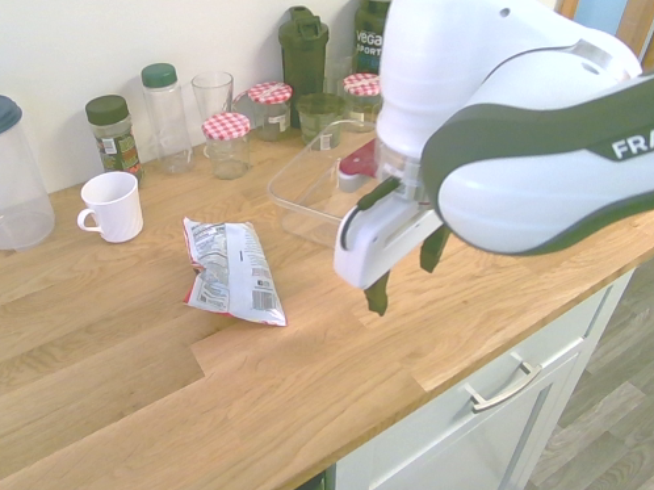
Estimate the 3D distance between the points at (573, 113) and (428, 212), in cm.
23.3
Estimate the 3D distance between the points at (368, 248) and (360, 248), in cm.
0.7
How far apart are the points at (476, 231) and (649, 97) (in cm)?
10.9
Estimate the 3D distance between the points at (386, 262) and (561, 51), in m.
0.22
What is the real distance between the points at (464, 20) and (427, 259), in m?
0.32
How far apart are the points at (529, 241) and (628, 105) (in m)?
0.09
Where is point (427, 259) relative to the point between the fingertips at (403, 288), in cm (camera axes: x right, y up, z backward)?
2.9, 3.2, -0.6
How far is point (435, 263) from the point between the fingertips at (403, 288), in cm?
4.5
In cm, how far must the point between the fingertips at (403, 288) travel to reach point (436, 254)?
5.3
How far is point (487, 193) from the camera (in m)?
0.29
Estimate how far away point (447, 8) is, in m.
0.33
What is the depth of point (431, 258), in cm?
58.5
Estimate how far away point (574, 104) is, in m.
0.26
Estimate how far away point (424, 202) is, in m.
0.44
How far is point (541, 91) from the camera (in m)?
0.29
